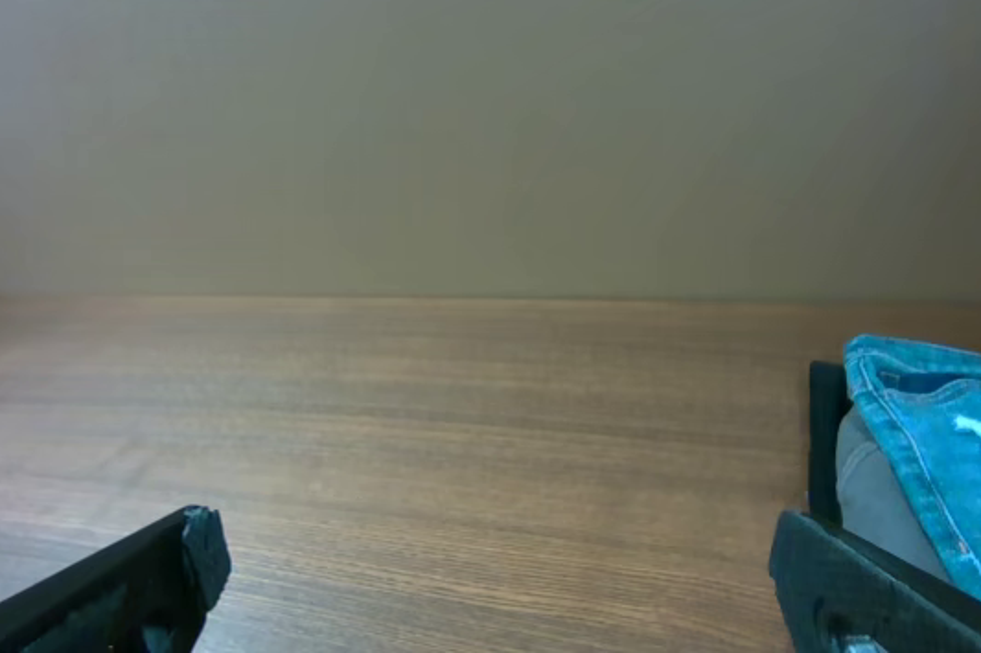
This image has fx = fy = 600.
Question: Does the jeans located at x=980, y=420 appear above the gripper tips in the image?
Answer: yes

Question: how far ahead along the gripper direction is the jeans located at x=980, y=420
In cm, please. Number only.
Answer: 21

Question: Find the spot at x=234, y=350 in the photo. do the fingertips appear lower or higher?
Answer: lower

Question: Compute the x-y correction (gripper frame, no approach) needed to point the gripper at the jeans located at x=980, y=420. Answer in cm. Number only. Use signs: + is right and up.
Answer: (27, -12)

